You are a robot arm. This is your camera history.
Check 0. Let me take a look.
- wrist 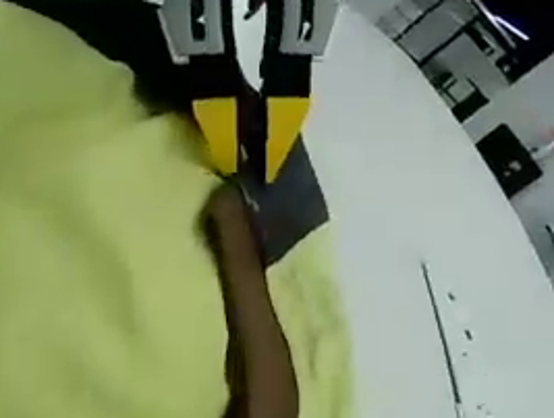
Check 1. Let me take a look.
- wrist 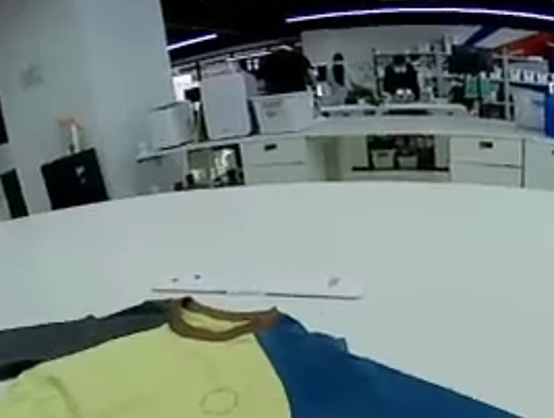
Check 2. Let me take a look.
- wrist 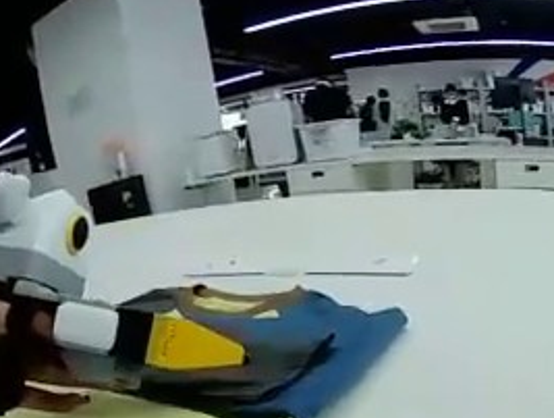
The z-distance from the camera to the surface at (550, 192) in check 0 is 231.0 cm.
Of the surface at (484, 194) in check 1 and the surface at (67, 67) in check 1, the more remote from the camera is the surface at (67, 67) in check 1.
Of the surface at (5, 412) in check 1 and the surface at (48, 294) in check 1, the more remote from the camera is the surface at (48, 294) in check 1.
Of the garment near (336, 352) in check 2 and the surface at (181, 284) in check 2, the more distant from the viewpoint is the surface at (181, 284) in check 2.
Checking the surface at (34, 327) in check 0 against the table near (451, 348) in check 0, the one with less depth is the surface at (34, 327) in check 0.
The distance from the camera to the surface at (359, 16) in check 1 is 645.2 cm.
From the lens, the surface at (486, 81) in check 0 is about 316.7 cm away.
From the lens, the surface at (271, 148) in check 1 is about 250.8 cm away.
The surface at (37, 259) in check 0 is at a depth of 12.2 cm.
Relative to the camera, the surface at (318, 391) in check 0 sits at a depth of 16.1 cm.
